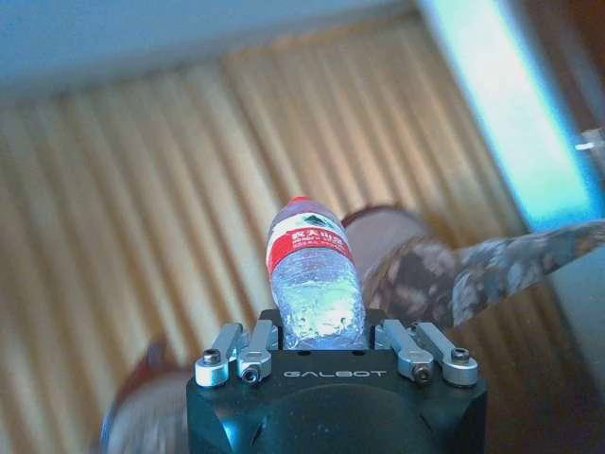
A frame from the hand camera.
Would you say the sofa at column 473, row 270 lies more than 3 meters from where the camera is?
no
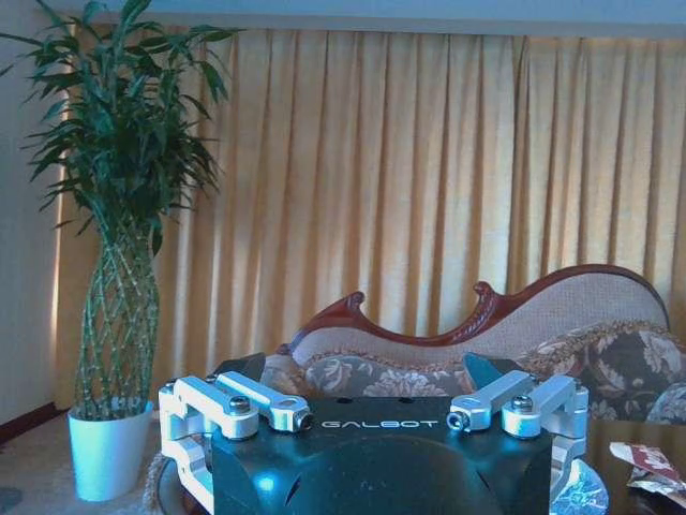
Would you say the potted plant at column 119, row 215 lies more than 0.83 meters from where the camera is?
yes
